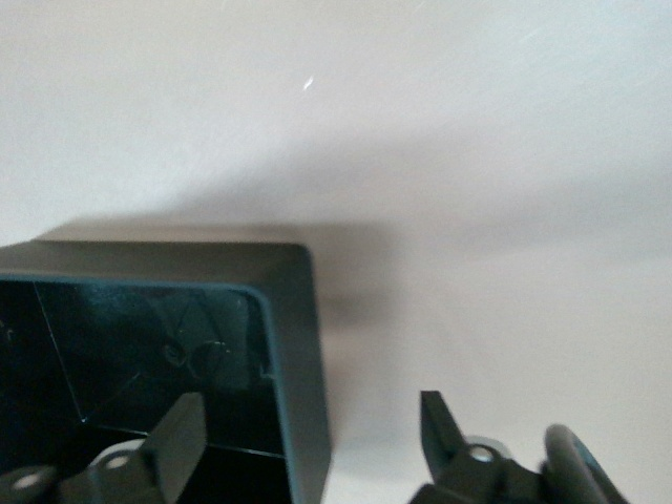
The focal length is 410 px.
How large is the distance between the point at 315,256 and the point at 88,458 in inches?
11.86

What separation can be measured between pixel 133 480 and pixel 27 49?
37.7 centimetres

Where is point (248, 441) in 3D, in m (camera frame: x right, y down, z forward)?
(-0.085, 0.176, 0.379)

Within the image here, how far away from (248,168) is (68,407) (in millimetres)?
314

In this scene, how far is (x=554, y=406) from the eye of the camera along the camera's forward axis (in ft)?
1.019

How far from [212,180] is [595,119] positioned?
0.270 meters

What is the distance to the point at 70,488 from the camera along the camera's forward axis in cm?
10.2

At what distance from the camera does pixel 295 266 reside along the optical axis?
28.0 cm

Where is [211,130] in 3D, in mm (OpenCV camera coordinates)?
(-98, -95, 312)

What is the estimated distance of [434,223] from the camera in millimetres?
289

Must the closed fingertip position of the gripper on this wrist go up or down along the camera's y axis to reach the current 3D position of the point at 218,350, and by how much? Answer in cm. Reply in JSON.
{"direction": "down", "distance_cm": 2.4}

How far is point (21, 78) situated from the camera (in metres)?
0.338

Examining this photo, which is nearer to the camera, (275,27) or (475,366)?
(275,27)

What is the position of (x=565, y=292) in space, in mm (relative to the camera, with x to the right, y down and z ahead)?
(157, 27, 280)

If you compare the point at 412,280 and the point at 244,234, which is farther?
the point at 244,234

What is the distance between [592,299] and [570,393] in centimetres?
7.8

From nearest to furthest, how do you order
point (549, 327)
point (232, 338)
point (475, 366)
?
1. point (549, 327)
2. point (475, 366)
3. point (232, 338)

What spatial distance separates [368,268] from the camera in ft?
1.033

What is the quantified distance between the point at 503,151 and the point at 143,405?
395 millimetres

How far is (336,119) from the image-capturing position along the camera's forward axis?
28.4 cm

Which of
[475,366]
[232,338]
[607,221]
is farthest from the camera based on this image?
[232,338]

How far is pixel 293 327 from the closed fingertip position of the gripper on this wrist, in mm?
99

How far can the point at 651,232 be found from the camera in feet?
0.832

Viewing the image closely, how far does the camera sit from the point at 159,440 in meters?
0.117

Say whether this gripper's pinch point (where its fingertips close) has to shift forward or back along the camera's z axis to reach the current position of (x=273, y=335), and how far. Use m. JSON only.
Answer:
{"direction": "forward", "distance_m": 0.057}

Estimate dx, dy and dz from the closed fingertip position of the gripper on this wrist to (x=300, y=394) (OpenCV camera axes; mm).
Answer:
(-14, 33, 103)

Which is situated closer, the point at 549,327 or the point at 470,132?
the point at 470,132
